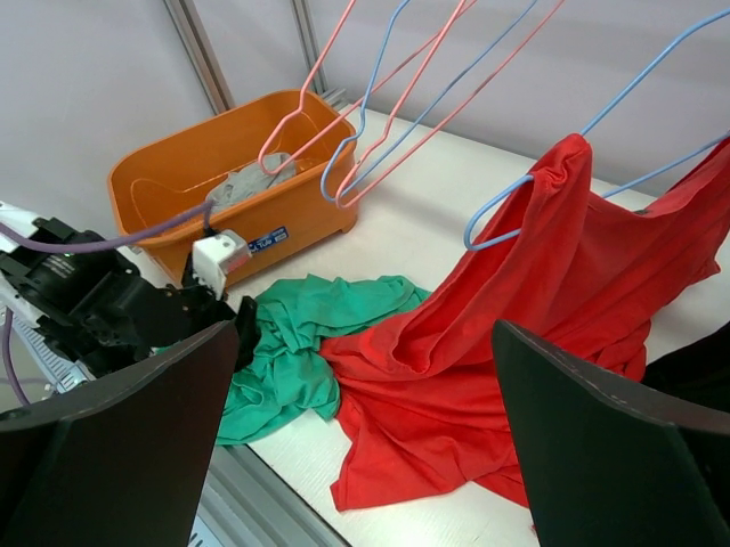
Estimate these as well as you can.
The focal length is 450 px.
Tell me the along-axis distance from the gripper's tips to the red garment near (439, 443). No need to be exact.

10cm.

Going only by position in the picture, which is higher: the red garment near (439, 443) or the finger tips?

In the picture, the finger tips appear higher than the red garment near (439, 443).

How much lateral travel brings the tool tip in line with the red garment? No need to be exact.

Just about 9cm right.

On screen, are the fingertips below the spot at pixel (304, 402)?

No.

